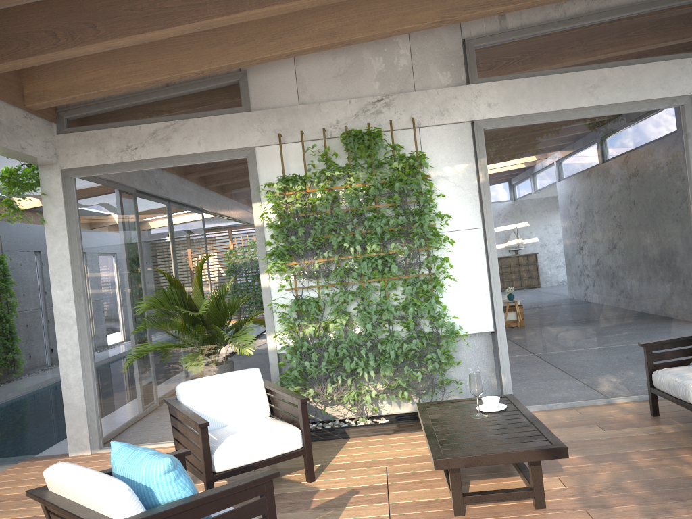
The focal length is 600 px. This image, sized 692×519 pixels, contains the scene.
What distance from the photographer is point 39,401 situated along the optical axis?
9175mm

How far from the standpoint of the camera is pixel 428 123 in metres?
5.40

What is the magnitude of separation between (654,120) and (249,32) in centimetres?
364

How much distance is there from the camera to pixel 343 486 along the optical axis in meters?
4.06

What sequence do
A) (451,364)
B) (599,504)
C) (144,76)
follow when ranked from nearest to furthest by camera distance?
(599,504) → (144,76) → (451,364)

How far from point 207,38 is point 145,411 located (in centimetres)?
338

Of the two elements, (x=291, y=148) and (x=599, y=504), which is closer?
(x=599, y=504)

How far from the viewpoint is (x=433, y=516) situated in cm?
344

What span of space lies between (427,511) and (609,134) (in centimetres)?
372

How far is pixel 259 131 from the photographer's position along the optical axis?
5.47 m

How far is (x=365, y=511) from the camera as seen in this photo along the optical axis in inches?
142

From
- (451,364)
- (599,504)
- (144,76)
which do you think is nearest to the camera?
(599,504)

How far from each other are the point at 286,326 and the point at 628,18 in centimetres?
412

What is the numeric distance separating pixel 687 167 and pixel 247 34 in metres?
4.02

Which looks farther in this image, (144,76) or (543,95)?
(543,95)

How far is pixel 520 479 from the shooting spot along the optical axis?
384 centimetres

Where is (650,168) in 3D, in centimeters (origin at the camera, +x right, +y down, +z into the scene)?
(273, -81, 537)

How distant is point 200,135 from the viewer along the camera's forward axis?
549 centimetres

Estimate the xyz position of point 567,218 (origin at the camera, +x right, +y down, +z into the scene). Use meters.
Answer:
(1.99, -0.37, 5.40)

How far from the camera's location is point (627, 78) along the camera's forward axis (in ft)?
17.5

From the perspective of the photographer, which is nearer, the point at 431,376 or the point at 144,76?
the point at 144,76

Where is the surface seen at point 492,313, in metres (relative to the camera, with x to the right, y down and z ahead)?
(1.33, 0.49, 5.41)

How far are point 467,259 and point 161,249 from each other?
282 centimetres
